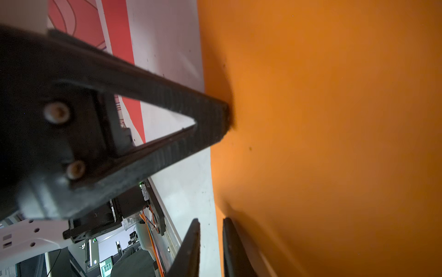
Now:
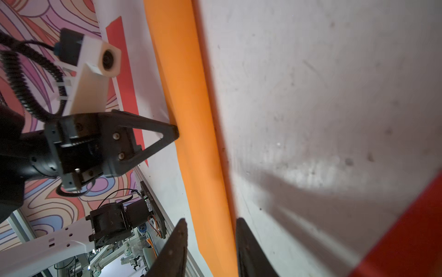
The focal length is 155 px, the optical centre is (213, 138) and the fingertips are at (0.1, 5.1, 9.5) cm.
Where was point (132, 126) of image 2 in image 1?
[114, 90]
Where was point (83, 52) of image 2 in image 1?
out of view
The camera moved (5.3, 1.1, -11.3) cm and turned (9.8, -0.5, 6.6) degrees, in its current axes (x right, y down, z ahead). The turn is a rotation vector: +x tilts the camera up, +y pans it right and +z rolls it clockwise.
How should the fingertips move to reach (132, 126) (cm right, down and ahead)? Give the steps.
Same point in image 1: (114, 90)
Lens distortion: small
Corrected for the turn = (114, 90) rotated by (-9.8, 0.5, -6.6) degrees = (116, 129)
Shift in x = 116 - 132 = -16 px
Pixels from centre = 116 - 213 = -97 px
Depth = (focal length · move right - pixels from centre · move ahead) / shift = (155 · 5.3 - (-97) · (-11.3)) / (-16) = (821.5 - 1096.1) / (-16) = -274.6 / (-16) = 17.2 cm
Right of the camera = (x - centre x) · depth / focal length = (132 - 213) · 17.2 / 155 = -9.0 cm
Down from the camera = (y - centre y) · depth / focal length = (126 - 138) · 17.2 / 155 = -1.3 cm
From the fingertips = (right, down, depth) - fingertips = (-9.0, -1.3, 17.2) - (0.1, 5.1, 9.5) = (-9.1, -6.4, 7.7) cm
If I closed now, would that point be between the fingertips? no
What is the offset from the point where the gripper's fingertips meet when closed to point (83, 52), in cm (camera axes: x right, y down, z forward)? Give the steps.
Same point in image 1: out of view, so can't triangulate
Estimated depth ≈ 15.9 cm
Right of the camera ≈ -13.4 cm
Down from the camera ≈ -8.2 cm
From the fingertips = (right, down, depth) - fingertips = (-13.4, -8.2, 15.9) - (0.1, 5.1, 9.5) = (-13.5, -13.3, 6.4) cm
If I closed now, would that point be between the fingertips? no
